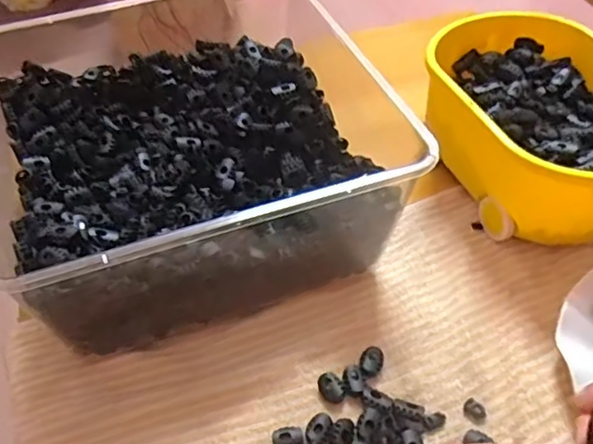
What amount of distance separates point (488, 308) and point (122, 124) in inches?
14.00

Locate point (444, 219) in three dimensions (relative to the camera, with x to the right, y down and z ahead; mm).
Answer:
(134, -2, 549)

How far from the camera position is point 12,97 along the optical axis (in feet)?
1.678

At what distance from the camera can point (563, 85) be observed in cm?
57.0

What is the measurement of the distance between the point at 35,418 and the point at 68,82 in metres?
0.297

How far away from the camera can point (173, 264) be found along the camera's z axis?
392 millimetres

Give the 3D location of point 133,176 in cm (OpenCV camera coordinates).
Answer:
(-13.5, -3.8, 49.0)

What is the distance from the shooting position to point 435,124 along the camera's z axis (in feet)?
1.851

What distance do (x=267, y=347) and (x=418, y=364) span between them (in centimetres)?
11.5

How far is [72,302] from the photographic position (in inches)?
14.59

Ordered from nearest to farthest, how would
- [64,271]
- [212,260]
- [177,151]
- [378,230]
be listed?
1. [64,271]
2. [212,260]
3. [378,230]
4. [177,151]

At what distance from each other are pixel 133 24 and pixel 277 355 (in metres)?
1.327

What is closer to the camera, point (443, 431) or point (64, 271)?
point (64, 271)

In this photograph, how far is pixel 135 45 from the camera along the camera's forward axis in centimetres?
157.3

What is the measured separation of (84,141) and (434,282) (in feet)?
1.070

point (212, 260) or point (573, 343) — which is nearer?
point (212, 260)

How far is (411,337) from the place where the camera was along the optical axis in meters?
0.468

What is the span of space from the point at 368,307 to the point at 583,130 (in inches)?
9.76

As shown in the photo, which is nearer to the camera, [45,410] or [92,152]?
[45,410]

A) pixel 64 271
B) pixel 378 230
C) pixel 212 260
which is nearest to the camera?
pixel 64 271

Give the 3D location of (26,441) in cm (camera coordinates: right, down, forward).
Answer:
(-18.9, 15.4, 40.6)

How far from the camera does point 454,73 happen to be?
61.1cm

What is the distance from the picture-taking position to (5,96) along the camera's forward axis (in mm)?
518
